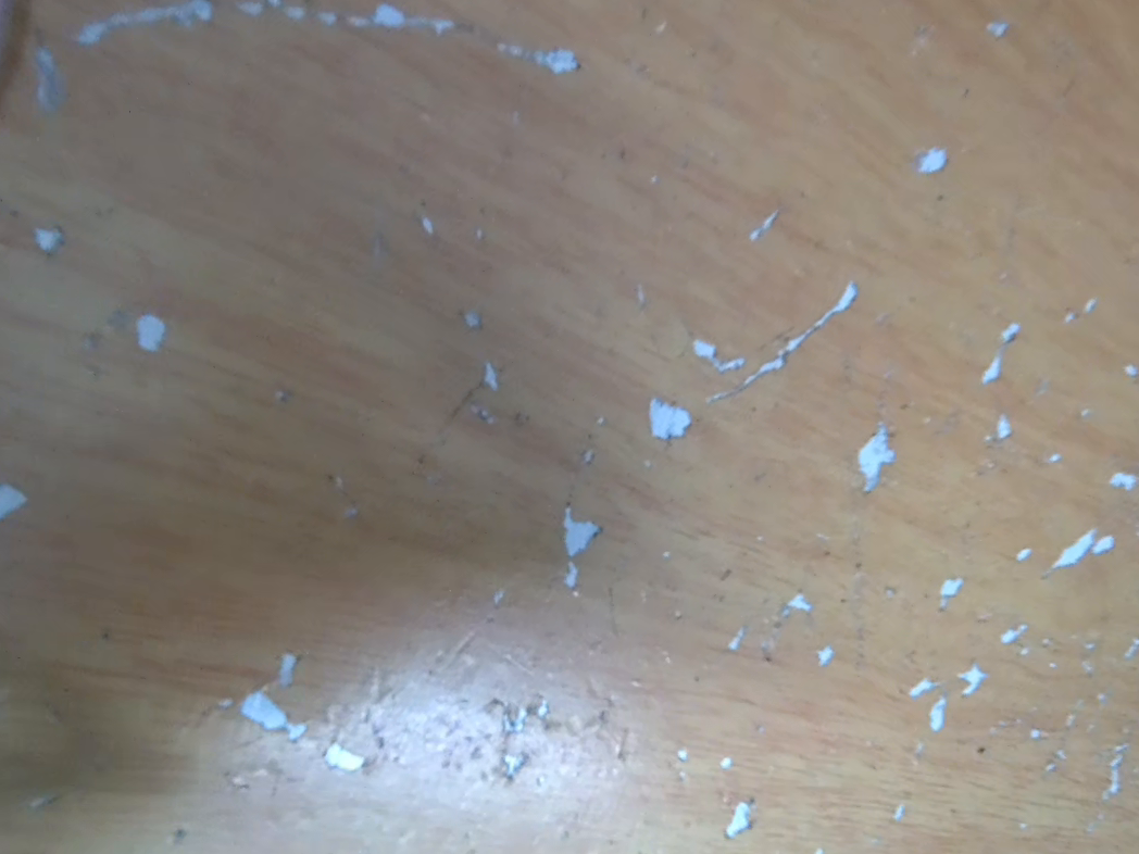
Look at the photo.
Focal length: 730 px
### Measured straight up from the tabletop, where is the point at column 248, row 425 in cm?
0.0 centimetres.

